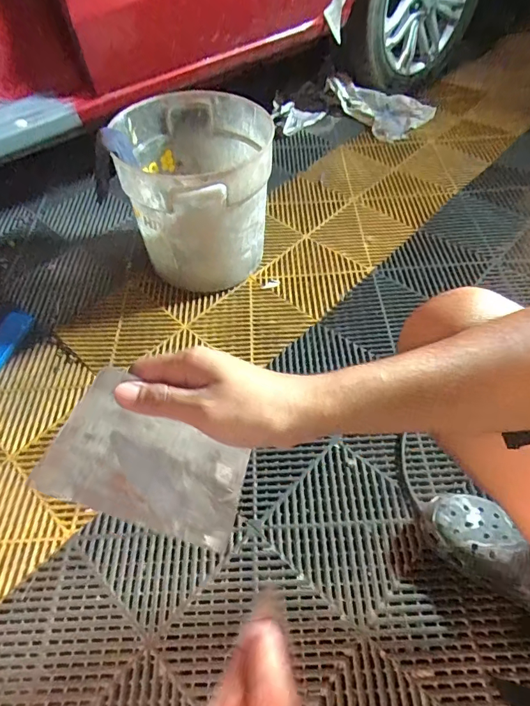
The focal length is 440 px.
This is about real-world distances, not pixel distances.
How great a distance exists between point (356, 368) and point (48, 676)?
22.53 inches

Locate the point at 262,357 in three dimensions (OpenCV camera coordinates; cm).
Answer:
(-0.6, 0.9, 85.7)

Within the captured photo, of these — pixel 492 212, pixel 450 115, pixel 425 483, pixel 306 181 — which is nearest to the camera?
pixel 425 483

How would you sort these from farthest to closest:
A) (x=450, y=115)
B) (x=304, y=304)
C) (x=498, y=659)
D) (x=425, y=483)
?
(x=450, y=115) > (x=304, y=304) > (x=425, y=483) > (x=498, y=659)

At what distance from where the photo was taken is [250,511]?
2.222 feet

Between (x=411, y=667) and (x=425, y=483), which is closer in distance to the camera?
(x=411, y=667)

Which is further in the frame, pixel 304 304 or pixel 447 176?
pixel 447 176

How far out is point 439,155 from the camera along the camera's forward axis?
3.856 feet

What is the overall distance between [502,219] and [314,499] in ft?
2.612

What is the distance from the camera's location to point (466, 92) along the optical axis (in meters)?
1.354

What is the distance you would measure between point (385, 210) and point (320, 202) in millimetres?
163

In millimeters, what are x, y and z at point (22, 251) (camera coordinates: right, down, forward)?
(-556, -234, 1019)

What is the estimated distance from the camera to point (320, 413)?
0.286 metres

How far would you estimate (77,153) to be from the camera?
42.69 inches

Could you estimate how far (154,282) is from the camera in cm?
93.7

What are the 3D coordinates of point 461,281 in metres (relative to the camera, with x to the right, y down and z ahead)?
(0.431, -0.157, 0.971)

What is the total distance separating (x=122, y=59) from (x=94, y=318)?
1.134m

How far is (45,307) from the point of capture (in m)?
0.918

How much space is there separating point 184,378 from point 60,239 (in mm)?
904

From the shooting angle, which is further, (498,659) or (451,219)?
(451,219)

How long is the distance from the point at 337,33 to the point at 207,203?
25.12 inches

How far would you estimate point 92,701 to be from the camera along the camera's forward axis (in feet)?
1.767

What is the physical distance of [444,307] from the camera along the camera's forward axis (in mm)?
396
